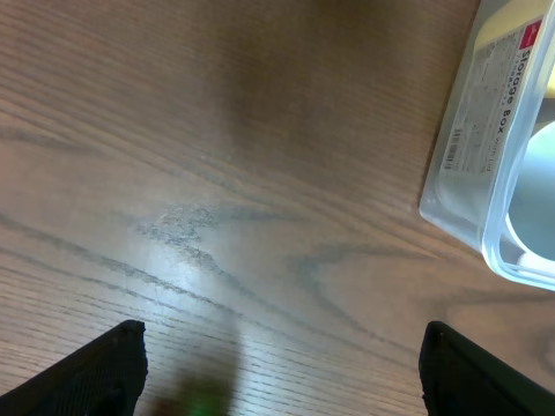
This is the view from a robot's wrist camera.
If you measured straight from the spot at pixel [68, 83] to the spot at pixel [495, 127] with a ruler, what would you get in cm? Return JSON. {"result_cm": 24.8}
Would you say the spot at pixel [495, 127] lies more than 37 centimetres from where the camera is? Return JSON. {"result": false}
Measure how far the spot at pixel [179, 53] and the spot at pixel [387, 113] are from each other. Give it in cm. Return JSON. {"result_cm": 14.4}
